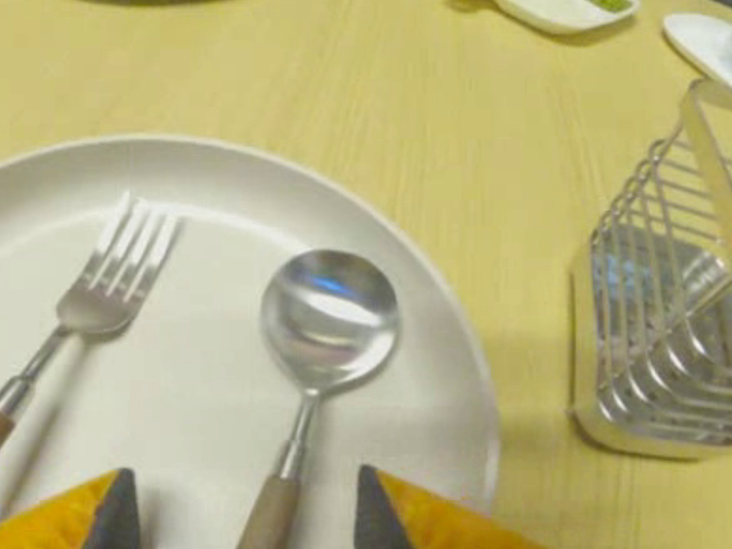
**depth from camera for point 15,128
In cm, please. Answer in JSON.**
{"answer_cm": 25.8}

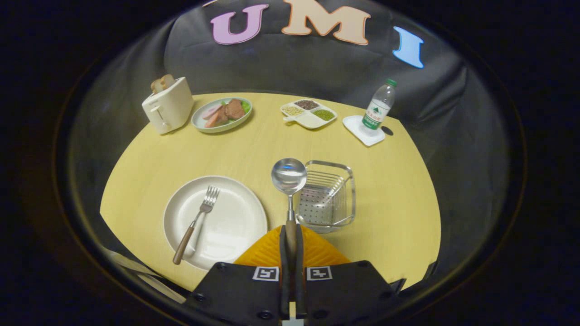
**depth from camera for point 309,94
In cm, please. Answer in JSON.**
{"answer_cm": 66.4}

